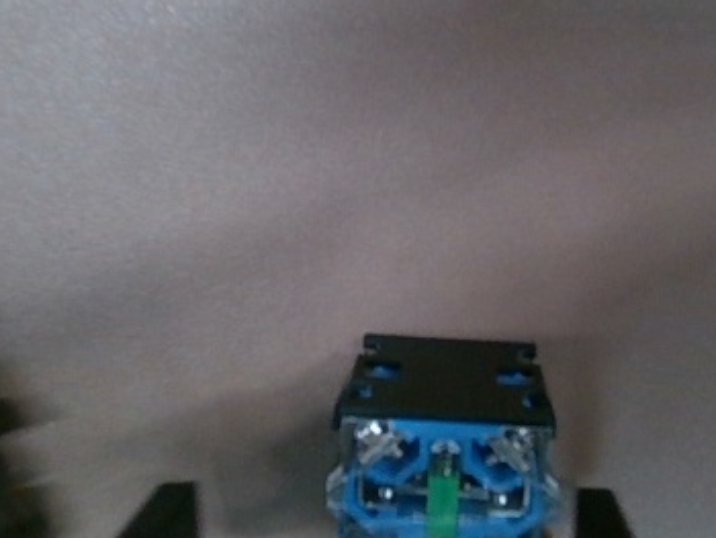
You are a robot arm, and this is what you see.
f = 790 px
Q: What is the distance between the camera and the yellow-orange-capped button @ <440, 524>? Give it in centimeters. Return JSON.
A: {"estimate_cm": 12.2}
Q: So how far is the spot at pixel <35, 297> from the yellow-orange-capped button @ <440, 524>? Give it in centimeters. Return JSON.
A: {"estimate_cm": 8.7}
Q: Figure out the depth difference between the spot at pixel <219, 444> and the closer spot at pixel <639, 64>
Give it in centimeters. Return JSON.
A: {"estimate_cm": 3.8}
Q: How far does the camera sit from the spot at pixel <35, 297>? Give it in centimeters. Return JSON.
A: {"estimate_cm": 15.6}
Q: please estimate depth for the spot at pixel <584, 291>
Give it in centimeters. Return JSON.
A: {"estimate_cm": 14.0}
